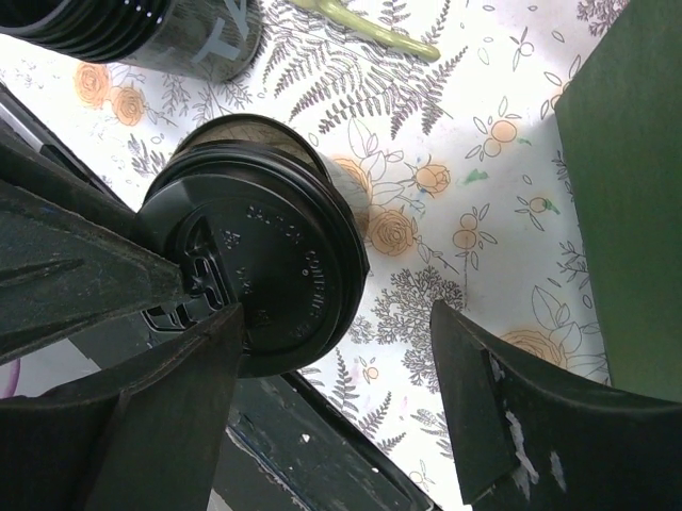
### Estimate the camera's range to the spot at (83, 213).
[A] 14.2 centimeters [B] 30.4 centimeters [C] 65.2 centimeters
A

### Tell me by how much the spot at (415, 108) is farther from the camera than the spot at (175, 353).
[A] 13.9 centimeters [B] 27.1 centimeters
A

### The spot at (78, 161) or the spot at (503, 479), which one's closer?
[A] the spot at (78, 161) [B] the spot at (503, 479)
B

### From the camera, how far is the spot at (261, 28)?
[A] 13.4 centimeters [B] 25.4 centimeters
B

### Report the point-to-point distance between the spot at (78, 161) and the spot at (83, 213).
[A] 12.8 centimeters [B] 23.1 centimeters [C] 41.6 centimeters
B

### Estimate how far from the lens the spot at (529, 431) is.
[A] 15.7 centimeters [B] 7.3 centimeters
B

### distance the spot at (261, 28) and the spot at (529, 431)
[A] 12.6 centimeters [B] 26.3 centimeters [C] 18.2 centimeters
B

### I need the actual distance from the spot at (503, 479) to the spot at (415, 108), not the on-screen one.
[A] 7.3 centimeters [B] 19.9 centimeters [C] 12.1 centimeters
B

